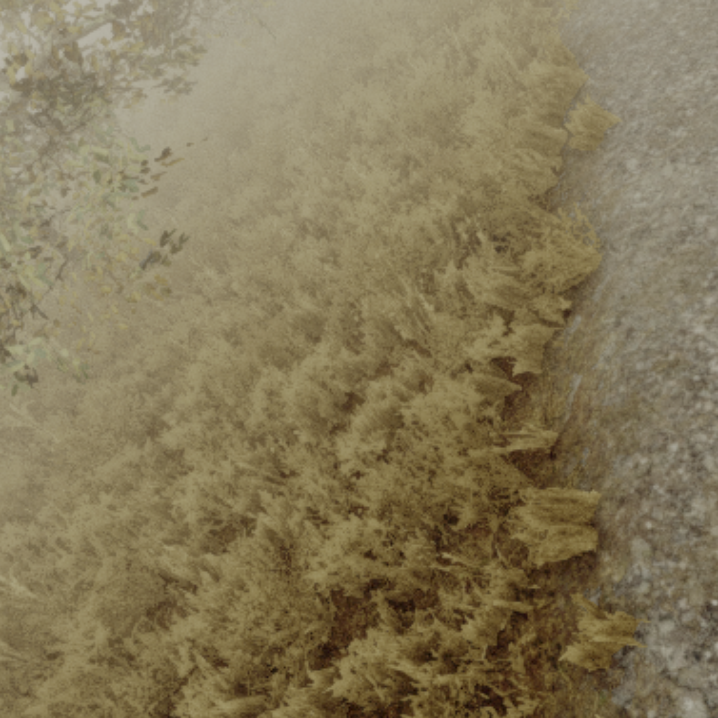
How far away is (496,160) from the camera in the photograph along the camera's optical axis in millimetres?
4526

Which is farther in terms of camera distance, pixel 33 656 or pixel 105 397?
pixel 105 397

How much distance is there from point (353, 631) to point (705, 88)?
4.03m

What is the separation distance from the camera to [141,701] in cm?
396

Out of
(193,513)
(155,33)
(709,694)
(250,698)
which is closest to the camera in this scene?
(709,694)

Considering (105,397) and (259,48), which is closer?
(105,397)

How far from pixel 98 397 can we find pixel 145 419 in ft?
2.01

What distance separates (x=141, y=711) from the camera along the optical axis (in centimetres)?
375

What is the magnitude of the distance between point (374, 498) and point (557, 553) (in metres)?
1.08

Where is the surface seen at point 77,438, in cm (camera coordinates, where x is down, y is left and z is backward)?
(73, 247, -580)

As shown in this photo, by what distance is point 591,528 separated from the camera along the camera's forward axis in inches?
106

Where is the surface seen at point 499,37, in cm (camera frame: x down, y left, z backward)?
(-335, -150, -636)

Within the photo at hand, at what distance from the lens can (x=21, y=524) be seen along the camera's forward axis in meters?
6.17

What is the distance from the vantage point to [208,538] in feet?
15.0

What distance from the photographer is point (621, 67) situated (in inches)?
174

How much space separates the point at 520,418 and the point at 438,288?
147cm

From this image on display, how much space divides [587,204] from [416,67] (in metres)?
4.07

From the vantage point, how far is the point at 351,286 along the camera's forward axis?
4.51 metres

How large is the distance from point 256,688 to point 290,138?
258 inches

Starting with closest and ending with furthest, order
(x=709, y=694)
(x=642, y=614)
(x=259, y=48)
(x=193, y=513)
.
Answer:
(x=709, y=694), (x=642, y=614), (x=193, y=513), (x=259, y=48)

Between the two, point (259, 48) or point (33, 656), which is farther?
point (259, 48)

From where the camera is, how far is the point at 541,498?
274 centimetres

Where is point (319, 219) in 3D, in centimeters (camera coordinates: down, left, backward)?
(-146, 38, -661)
